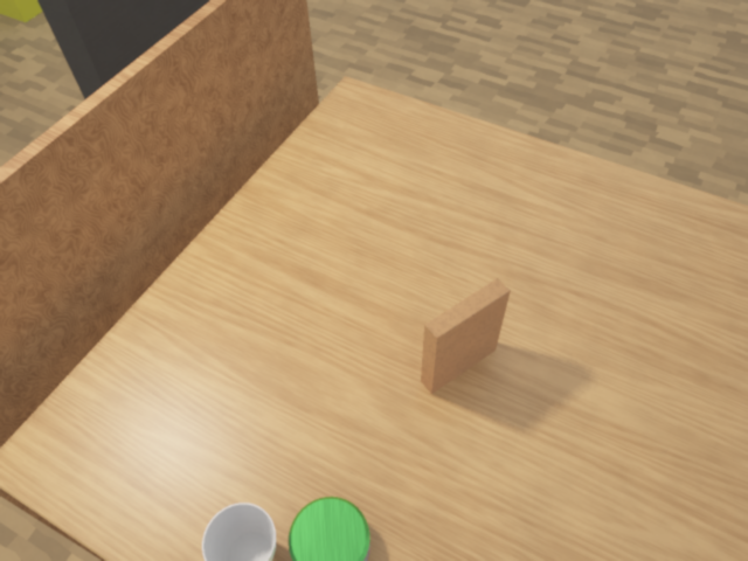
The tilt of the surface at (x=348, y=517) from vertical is 90°.
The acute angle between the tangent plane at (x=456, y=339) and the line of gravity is 0°.
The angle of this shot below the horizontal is 54°.
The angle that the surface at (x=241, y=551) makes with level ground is 0°.
